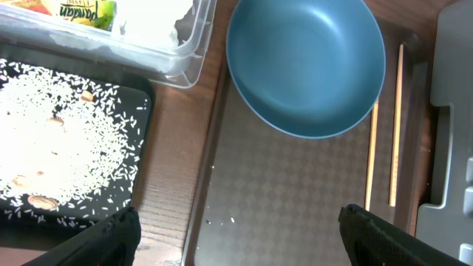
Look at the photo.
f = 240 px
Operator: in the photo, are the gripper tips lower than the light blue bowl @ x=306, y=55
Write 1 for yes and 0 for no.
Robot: 1
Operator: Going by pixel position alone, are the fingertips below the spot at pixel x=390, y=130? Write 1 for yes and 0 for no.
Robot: 1
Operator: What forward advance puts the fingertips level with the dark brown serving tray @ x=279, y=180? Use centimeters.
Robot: Approx. 18.5 cm
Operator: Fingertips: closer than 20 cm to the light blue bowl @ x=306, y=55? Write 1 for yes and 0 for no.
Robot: 0
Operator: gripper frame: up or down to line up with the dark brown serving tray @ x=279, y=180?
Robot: Down
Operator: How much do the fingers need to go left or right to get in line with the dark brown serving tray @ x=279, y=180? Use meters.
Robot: 0.054 m to the right
